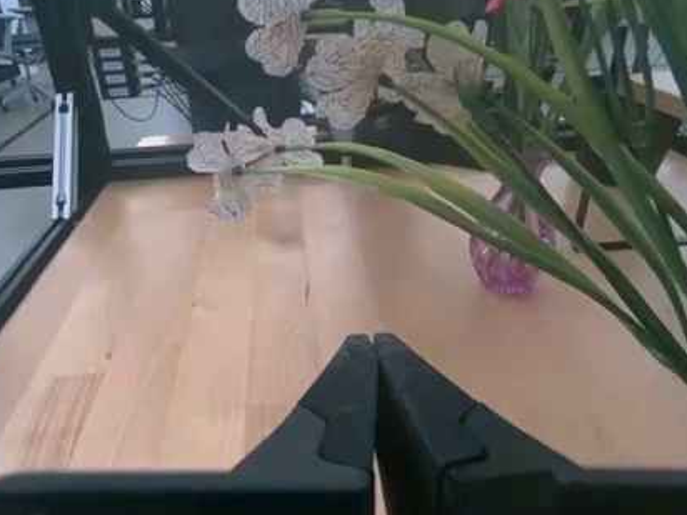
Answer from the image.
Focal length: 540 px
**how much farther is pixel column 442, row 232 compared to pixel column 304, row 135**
30 cm

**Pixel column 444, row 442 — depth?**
6 cm

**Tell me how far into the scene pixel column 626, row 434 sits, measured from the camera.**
29 cm

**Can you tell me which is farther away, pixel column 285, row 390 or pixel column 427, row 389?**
Pixel column 285, row 390

